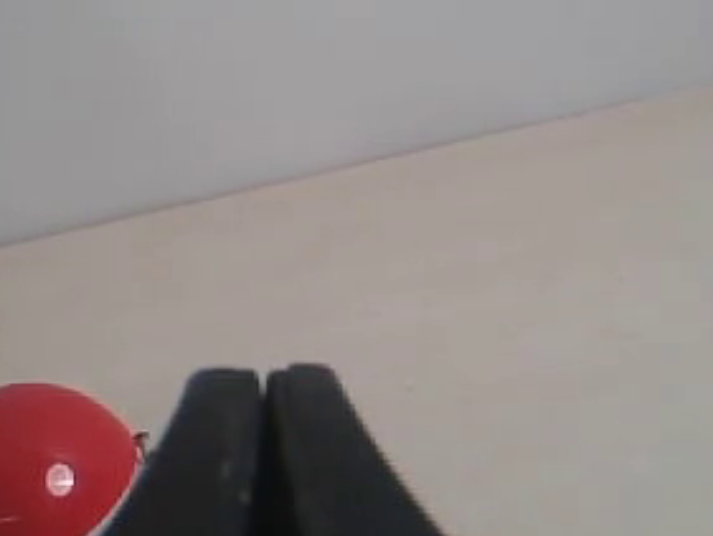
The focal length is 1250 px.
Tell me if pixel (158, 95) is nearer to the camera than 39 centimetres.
no
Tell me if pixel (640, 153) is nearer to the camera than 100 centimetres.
yes
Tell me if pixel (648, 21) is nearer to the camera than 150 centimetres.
yes
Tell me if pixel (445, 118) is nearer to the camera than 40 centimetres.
no
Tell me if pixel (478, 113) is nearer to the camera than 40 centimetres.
no
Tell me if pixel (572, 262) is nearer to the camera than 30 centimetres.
no
